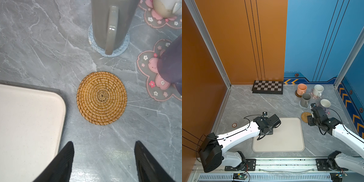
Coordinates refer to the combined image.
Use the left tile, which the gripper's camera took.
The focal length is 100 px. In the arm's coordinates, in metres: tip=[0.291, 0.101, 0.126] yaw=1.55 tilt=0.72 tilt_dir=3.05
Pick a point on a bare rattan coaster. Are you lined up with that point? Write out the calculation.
Bare rattan coaster: at (101, 97)
Where the gripper would land if it went straight down: (99, 129)
Offset right in the picture ≈ 0.005 m
Offset up in the picture ≈ 0.060 m
Picture right, in the arm's axes = (cos(yaw), sin(yaw)) = (cos(1.55), sin(1.55)) = (0.021, 1.000)
Picture up, in the arm's axes = (-sin(yaw), cos(yaw)) = (-1.000, 0.021)
Move = offset right × picture right + offset up × picture up = 0.005 × (0.021, 1.000) + 0.060 × (-1.000, 0.021) = (-0.060, 0.006) m
New position = tip + move = (0.291, 0.101) + (-0.060, 0.006) = (0.231, 0.107) m
Length of the move = √((-0.060)² + 0.006²) = 0.060 m
Lined up (within 0.02 m)? 0.060 ≥ 0.02, so no
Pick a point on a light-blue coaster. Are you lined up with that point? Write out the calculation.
Light-blue coaster: at (119, 52)
Where the gripper would land if it went straight down: (99, 129)
Offset right in the picture ≈ 0.047 m
Offset up in the picture ≈ 0.164 m
Picture right, in the arm's axes = (cos(yaw), sin(yaw)) = (cos(1.55), sin(1.55)) = (0.021, 1.000)
Picture up, in the arm's axes = (-sin(yaw), cos(yaw)) = (-1.000, 0.021)
Move = offset right × picture right + offset up × picture up = 0.047 × (0.021, 1.000) + 0.164 × (-1.000, 0.021) = (-0.163, 0.050) m
New position = tip + move = (0.291, 0.101) + (-0.163, 0.050) = (0.128, 0.151) m
Length of the move = √((-0.163)² + 0.050²) = 0.170 m
Lined up (within 0.02 m)? 0.170 ≥ 0.02, so no
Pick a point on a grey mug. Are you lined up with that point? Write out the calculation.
Grey mug: at (111, 20)
Where the gripper would land if it went straight down: (99, 129)
Offset right in the picture ≈ 0.013 m
Offset up in the picture ≈ 0.144 m
Picture right, in the arm's axes = (cos(yaw), sin(yaw)) = (cos(1.55), sin(1.55)) = (0.021, 1.000)
Picture up, in the arm's axes = (-sin(yaw), cos(yaw)) = (-1.000, 0.021)
Move = offset right × picture right + offset up × picture up = 0.013 × (0.021, 1.000) + 0.144 × (-1.000, 0.021) = (-0.144, 0.016) m
New position = tip + move = (0.291, 0.101) + (-0.144, 0.016) = (0.147, 0.117) m
Length of the move = √((-0.144)² + 0.016²) = 0.145 m
Lined up (within 0.02 m)? 0.145 ≥ 0.02, so no
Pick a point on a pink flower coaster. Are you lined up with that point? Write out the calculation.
Pink flower coaster: at (148, 63)
Where the gripper would land if it went straight down: (99, 129)
Offset right in the picture ≈ 0.118 m
Offset up in the picture ≈ 0.142 m
Picture right, in the arm's axes = (cos(yaw), sin(yaw)) = (cos(1.55), sin(1.55)) = (0.021, 1.000)
Picture up, in the arm's axes = (-sin(yaw), cos(yaw)) = (-1.000, 0.021)
Move = offset right × picture right + offset up × picture up = 0.118 × (0.021, 1.000) + 0.142 × (-1.000, 0.021) = (-0.140, 0.121) m
New position = tip + move = (0.291, 0.101) + (-0.140, 0.121) = (0.151, 0.222) m
Length of the move = √((-0.140)² + 0.121²) = 0.185 m
Lined up (within 0.02 m)? 0.185 ≥ 0.02, so no
